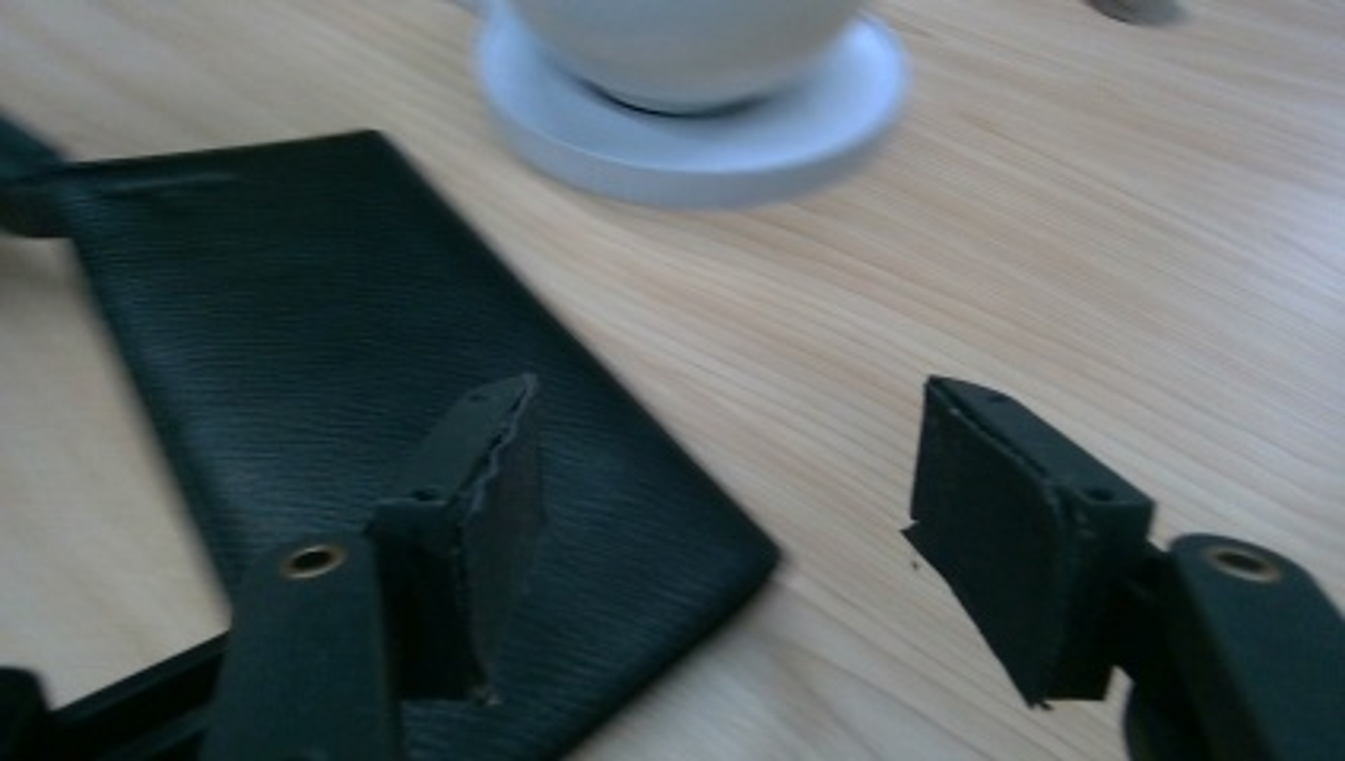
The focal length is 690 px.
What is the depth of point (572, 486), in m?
0.153
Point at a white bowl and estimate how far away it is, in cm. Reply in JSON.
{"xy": [683, 55], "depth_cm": 20.1}
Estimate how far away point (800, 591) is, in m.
0.155
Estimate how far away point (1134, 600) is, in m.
0.069
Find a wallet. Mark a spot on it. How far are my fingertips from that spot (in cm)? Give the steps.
Where the fingertips would meet: at (726, 420), depth ≈ 11.2 cm
Wallet: at (309, 302), depth ≈ 17.7 cm
Ahead = object depth - fingertip depth = 17.7 - 11.2 = 6.5 cm
Right of the fingertips ≈ -10.2 cm
Down from the fingertips ≈ -2.6 cm
Distance = sqrt(ahead^2 + right^2 + down^2) = sqrt(6.5^2 + (-10.2)^2 + (-2.6)^2) = 12.4 cm
